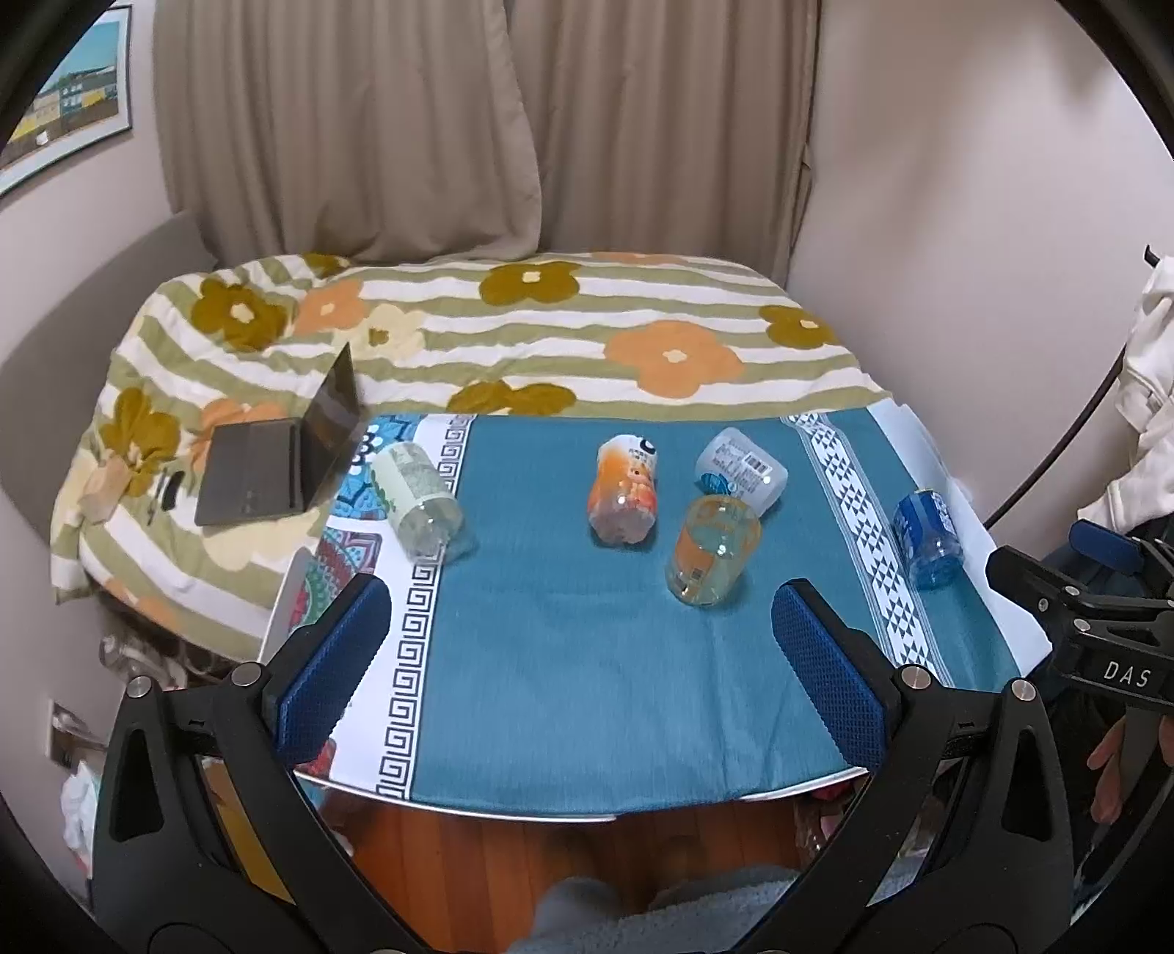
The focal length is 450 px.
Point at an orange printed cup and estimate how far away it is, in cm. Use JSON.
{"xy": [624, 492], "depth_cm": 36.8}
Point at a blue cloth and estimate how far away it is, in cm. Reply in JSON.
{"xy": [588, 698], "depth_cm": 30.1}
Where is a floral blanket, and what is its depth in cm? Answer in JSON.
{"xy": [514, 331], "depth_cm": 98.9}
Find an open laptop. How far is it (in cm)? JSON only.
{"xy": [287, 463], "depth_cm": 70.5}
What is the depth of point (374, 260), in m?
1.370
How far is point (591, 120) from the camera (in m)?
1.123
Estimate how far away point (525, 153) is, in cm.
106.1
